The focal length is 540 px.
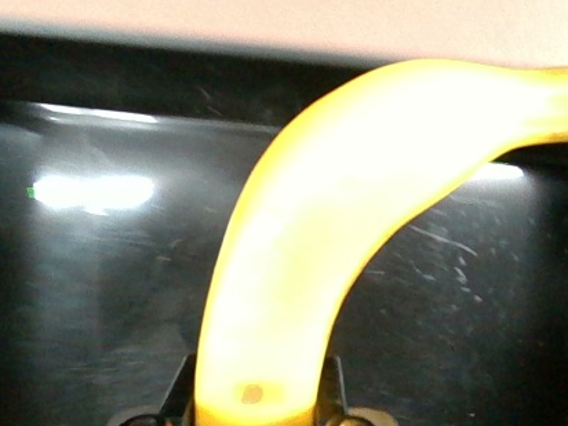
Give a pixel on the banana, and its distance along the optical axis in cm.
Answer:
(359,213), 12.3 cm

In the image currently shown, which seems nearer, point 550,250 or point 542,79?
point 542,79

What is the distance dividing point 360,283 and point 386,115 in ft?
0.429

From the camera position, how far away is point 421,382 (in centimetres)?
23.9

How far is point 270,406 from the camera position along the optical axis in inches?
5.01

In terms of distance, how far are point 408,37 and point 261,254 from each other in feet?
0.509

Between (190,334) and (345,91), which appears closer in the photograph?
(345,91)

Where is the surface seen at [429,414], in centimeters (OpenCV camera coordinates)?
(6.5, 9.0, 23.9)

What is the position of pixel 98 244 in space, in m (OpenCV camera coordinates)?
(-0.086, 0.015, 0.249)

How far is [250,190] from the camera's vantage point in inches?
5.14

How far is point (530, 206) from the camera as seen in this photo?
23.3 centimetres

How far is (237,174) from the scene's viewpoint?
24.3cm

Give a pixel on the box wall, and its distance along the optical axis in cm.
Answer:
(126, 73), 17.8 cm

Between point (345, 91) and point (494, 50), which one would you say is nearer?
point (345, 91)

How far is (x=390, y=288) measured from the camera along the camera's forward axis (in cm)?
23.8

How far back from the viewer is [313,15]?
0.786 ft

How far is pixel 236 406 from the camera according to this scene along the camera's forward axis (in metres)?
0.127

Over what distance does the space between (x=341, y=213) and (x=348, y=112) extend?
23 millimetres

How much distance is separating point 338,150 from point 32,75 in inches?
5.28
